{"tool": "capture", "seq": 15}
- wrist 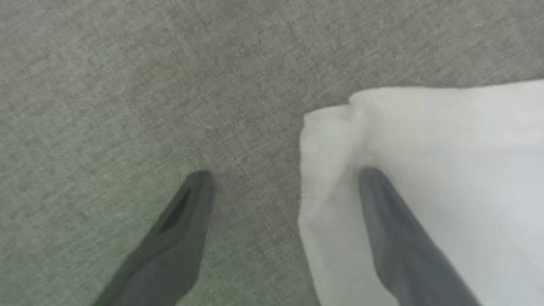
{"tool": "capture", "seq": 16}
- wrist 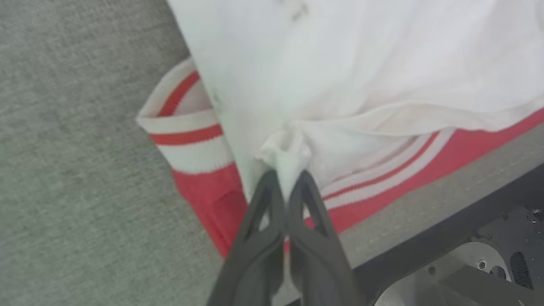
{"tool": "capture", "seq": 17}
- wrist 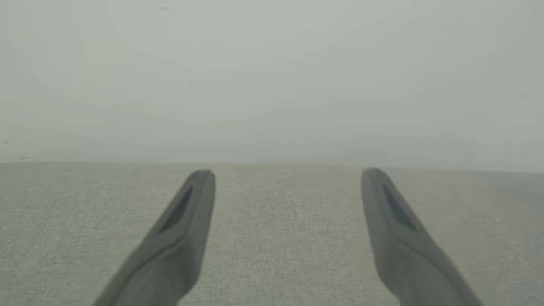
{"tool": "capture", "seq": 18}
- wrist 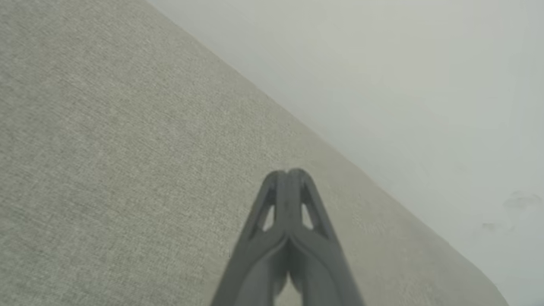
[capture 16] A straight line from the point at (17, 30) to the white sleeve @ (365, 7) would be 3.7 inches long.
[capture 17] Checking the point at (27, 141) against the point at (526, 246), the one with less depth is the point at (526, 246).
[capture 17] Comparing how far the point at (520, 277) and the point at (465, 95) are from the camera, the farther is the point at (465, 95).
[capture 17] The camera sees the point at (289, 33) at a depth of 23.4 inches.
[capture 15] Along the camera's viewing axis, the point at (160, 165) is 4.3 inches out.
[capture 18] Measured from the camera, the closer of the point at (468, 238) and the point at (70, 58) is the point at (70, 58).
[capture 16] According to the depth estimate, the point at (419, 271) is 16.8 inches from the camera.
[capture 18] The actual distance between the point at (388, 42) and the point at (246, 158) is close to 15.8 inches.
